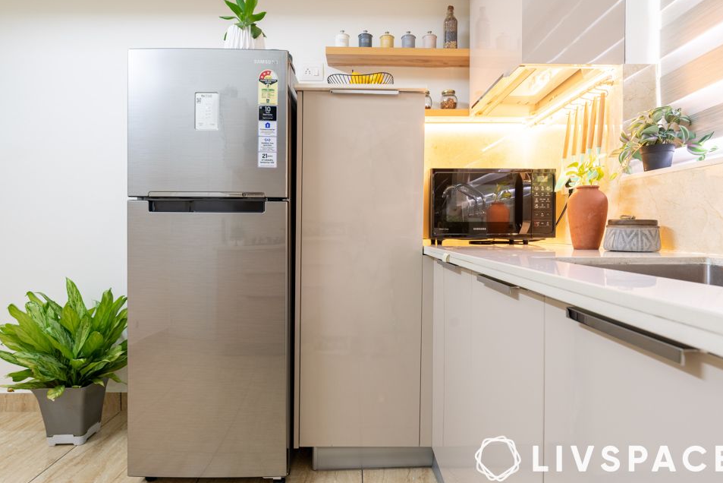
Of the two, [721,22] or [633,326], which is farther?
[721,22]

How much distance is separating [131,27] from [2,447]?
6.89 feet

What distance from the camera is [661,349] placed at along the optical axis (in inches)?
18.5

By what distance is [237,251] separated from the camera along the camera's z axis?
5.48 feet

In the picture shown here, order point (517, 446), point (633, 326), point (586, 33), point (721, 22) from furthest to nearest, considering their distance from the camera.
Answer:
point (586, 33) > point (721, 22) > point (517, 446) > point (633, 326)

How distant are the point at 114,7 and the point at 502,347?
2.56 m

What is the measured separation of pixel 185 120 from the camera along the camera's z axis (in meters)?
1.65

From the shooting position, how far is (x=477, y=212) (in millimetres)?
1899

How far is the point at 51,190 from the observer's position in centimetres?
237

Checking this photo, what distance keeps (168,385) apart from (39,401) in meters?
0.79

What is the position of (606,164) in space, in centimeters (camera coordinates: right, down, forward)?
(94, -30, 171)

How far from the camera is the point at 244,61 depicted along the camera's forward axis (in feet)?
5.42

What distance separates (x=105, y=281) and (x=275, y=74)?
1.52 meters

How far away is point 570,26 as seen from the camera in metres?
1.52

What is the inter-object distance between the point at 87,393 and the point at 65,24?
6.14 ft

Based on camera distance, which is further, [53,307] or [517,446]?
[53,307]

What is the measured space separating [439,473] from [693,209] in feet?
4.09

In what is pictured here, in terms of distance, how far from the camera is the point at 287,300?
1.69 m

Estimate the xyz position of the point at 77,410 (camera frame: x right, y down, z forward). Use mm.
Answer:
(-1262, 751, 2000)

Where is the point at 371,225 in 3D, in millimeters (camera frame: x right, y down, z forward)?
(40, -62, 1793)

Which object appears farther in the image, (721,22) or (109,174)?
(109,174)

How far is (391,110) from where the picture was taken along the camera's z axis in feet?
5.89

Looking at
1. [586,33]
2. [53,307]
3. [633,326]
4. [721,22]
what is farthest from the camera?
[53,307]
